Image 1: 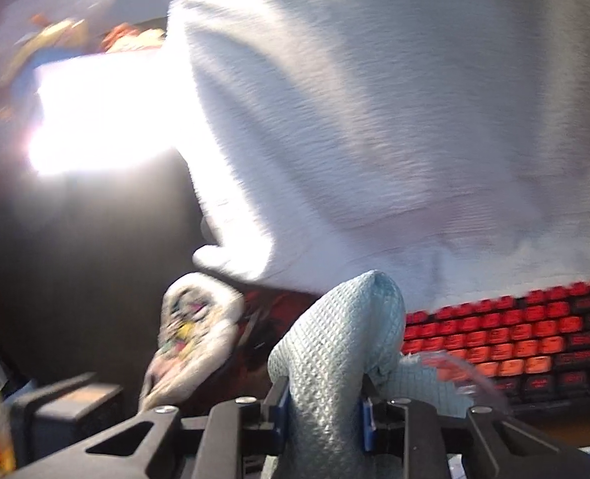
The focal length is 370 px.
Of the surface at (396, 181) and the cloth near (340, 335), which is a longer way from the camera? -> the surface at (396, 181)
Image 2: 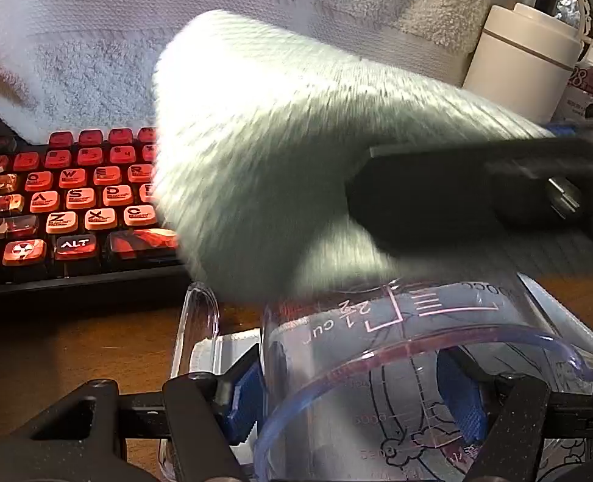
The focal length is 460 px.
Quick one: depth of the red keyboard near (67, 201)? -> approximately 0.191 metres
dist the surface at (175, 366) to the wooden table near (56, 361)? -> approximately 0.049 metres
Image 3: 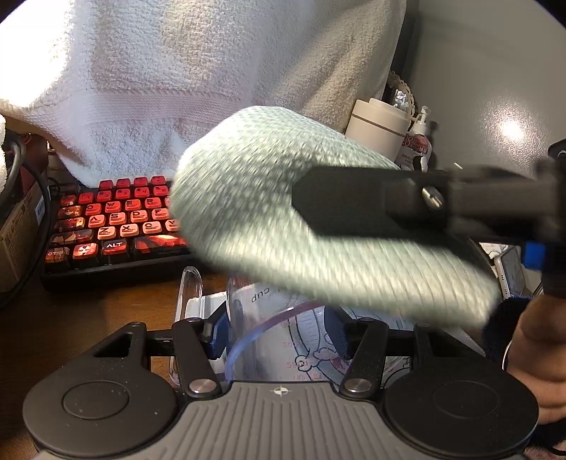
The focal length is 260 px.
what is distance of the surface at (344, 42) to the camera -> approximately 0.289 metres
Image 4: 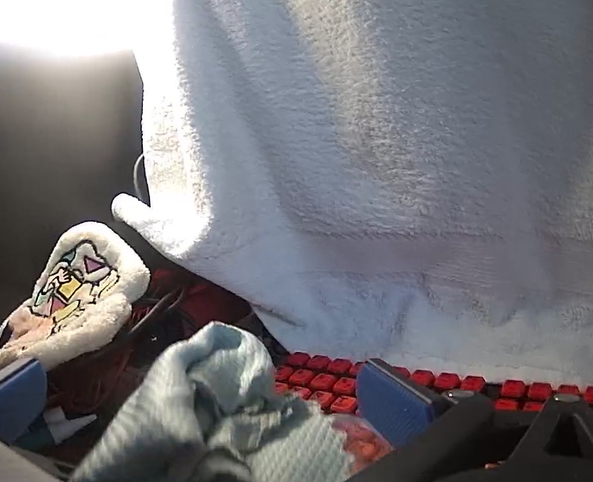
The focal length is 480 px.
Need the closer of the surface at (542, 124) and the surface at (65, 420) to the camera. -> the surface at (542, 124)
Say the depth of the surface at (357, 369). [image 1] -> approximately 0.111 metres
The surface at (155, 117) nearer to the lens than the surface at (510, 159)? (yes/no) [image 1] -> no
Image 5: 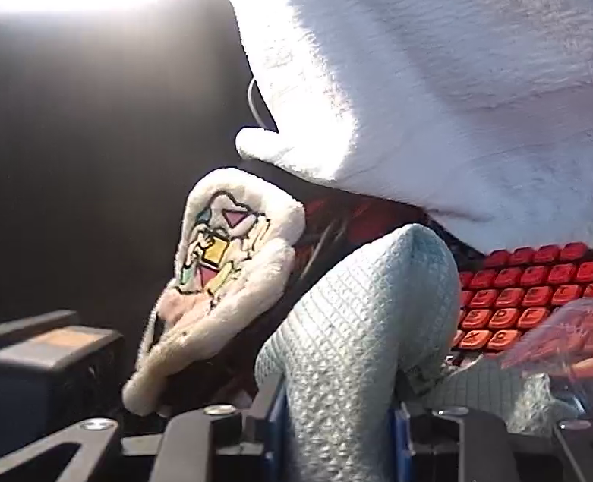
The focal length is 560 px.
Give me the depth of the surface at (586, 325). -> approximately 0.171 metres
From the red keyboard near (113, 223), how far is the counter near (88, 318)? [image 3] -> approximately 0.079 metres
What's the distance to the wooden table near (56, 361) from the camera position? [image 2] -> approximately 0.153 metres
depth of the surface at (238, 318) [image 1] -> approximately 0.335 metres
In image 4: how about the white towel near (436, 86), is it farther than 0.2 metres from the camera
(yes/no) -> yes
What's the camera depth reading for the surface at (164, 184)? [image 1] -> approximately 0.494 metres
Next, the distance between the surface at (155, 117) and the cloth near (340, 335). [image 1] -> approximately 0.481 metres
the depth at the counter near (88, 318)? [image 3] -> approximately 0.128 metres
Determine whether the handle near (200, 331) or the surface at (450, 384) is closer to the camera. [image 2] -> the surface at (450, 384)
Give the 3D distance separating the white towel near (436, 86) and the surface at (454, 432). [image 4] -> approximately 0.254 metres
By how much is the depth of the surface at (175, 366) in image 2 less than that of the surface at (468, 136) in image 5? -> 0.200 metres
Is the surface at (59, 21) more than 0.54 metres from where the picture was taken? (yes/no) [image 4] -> no
